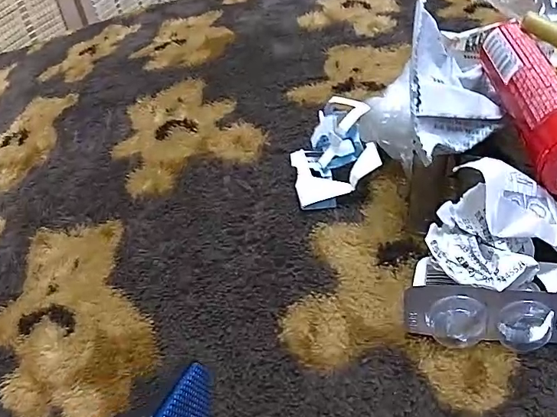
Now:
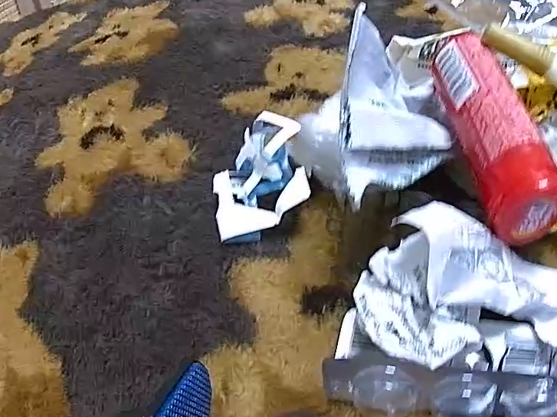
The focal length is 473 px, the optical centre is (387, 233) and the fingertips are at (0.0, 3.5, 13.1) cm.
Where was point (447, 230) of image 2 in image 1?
[500, 174]
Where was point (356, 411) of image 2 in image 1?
[432, 341]
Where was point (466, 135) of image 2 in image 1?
[514, 104]
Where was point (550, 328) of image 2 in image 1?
out of view
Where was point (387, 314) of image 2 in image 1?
[456, 252]
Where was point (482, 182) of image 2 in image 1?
[529, 143]
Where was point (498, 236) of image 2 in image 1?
[544, 187]
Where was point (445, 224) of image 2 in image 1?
[498, 170]
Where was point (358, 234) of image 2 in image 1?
[425, 193]
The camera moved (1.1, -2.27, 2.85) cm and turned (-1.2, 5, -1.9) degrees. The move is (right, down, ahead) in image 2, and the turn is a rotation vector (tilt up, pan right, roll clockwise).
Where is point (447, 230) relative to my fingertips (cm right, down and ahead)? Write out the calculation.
Same point in image 1: (500, 174)
Lens distortion: small
Corrected for the turn = (500, 174) rotated by (1.2, -5, 1.9) degrees = (459, 168)
Shift in y = 168 - 230 = -62 px
Pixels from centre = 168 - 233 = -65 px
Depth = (focal length * move down - pixels from centre * move ahead) / shift = (473 * (-2.27) - (-65) * 2.85) / (-62) = (-1073.71 - (-185.25)) / (-62) = -888.46 / (-62) = 14.3 cm
Right of the camera = (x - centre x) * depth / focal length = (447 - 387) * 14.3 / 473 = 1.8 cm
Down from the camera = (y - centre y) * depth / focal length = (230 - 233) * 14.3 / 473 = -0.1 cm
From the fingertips = (right, down, depth) - fingertips = (1.8, -0.1, 14.3) - (0.0, 3.5, 13.1) = (1.8, -3.6, 1.2) cm
Between the fingers? no
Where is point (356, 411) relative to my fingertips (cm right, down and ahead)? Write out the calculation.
Same point in image 1: (432, 341)
Lens distortion: too large to triangulate
Depth by eye: about 16.0 cm
Right of the camera: about -1.1 cm
Down from the camera: about 6.4 cm
From the fingertips = (right, down, depth) - fingertips = (-1.1, 6.4, 16.0) - (0.0, 3.5, 13.1) = (-1.1, 2.9, 2.9) cm
Between the fingers? no
